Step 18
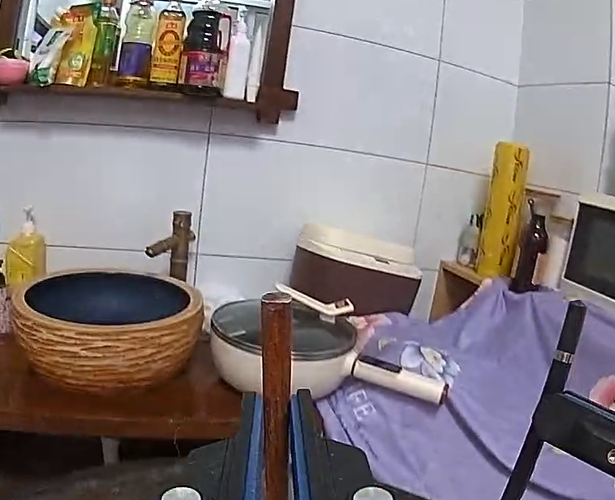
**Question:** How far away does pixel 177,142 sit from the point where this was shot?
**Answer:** 113.5 centimetres

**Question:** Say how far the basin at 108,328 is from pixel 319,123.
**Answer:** 74.2 centimetres

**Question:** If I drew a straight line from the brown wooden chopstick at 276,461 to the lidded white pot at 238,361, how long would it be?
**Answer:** 75.9 centimetres

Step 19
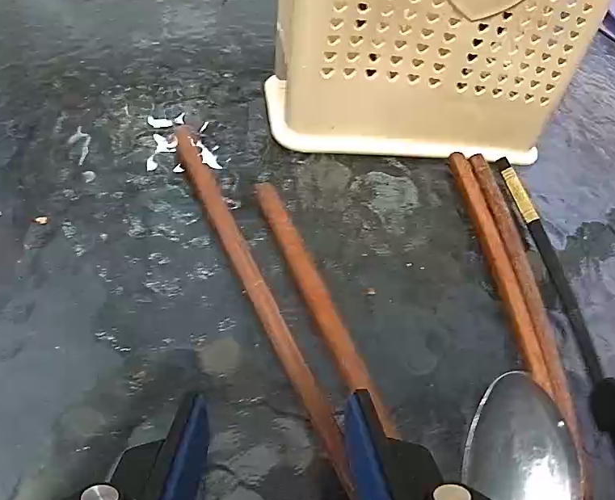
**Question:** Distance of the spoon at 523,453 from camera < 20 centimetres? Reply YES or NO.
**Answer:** YES

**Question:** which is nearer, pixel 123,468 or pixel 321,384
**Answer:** pixel 123,468

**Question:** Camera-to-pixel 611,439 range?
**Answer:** 13.8 centimetres

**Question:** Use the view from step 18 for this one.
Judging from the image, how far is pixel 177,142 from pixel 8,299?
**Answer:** 53.5 centimetres

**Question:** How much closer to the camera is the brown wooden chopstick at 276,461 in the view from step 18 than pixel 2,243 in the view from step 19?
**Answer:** 4.2 centimetres

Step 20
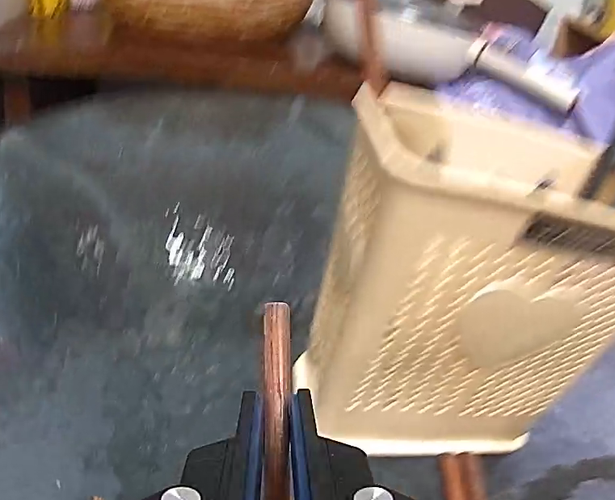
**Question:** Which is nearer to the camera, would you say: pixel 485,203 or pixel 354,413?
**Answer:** pixel 485,203

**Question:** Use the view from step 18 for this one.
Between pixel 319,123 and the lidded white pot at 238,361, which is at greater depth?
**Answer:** pixel 319,123

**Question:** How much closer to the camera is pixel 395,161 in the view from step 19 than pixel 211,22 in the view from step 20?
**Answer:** 47.5 centimetres

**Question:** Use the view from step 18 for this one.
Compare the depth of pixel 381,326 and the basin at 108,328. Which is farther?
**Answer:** pixel 381,326

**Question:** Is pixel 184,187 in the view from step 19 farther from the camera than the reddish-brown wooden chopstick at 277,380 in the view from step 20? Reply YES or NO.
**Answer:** YES

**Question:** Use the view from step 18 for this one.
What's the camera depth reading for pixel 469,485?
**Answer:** 76.7 centimetres

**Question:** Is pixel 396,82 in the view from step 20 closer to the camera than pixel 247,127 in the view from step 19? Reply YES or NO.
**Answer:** NO

